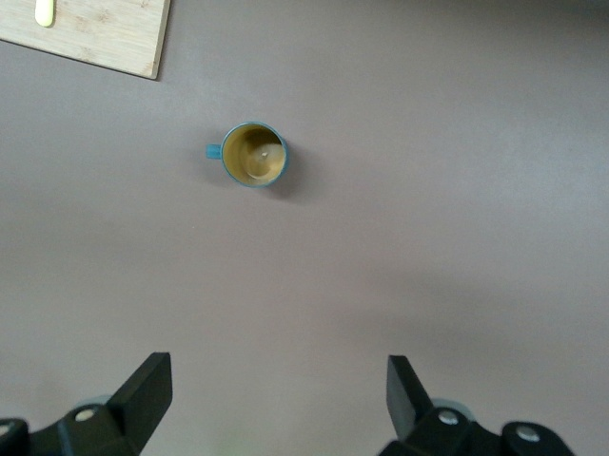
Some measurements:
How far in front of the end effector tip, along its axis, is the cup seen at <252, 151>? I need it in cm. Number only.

40.6

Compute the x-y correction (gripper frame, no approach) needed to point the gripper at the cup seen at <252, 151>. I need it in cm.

left: 6.7, up: 13.1

